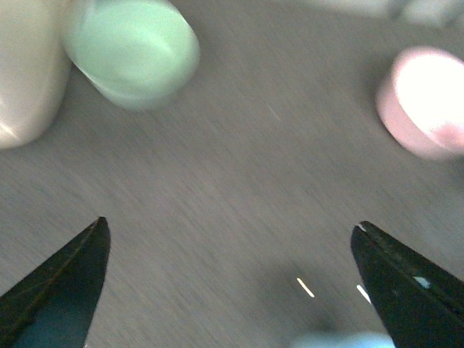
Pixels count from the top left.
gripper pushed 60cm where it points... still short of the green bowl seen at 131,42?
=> No.
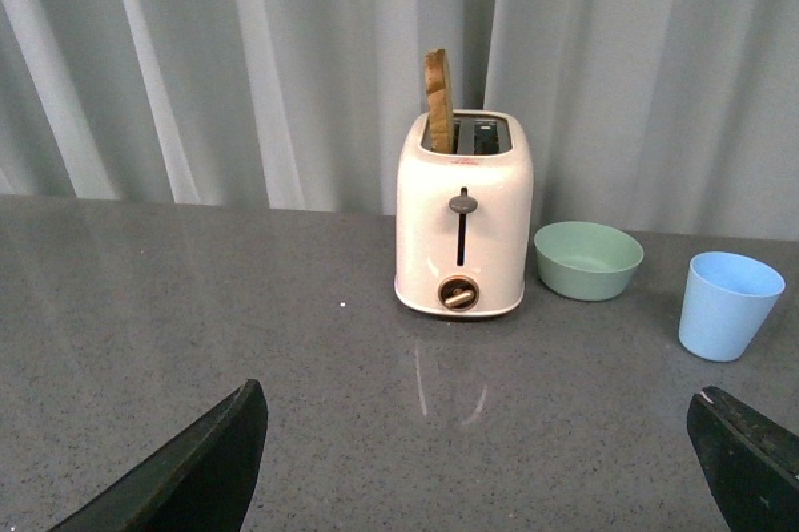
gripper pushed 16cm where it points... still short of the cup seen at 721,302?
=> Yes.
